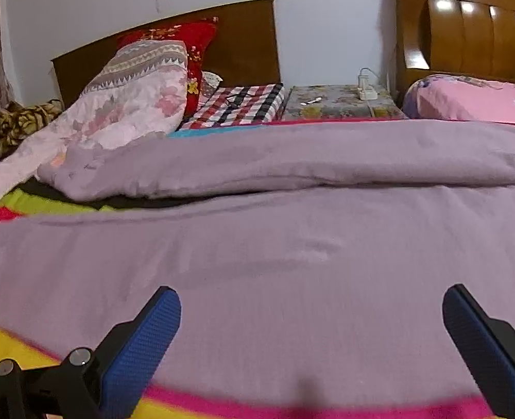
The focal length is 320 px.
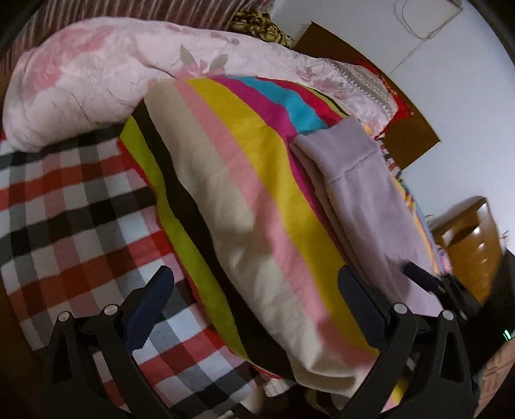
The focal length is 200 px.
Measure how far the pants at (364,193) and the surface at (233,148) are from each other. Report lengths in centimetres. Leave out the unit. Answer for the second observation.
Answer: 15.1
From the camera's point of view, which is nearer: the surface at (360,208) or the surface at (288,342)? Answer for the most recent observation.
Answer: surface at (288,342)
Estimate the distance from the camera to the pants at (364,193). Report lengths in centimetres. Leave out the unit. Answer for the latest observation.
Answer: 20.3
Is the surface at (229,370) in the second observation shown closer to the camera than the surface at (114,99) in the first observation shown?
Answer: yes
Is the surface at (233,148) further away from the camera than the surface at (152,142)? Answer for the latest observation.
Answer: no
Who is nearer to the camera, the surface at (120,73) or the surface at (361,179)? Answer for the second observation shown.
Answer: surface at (361,179)
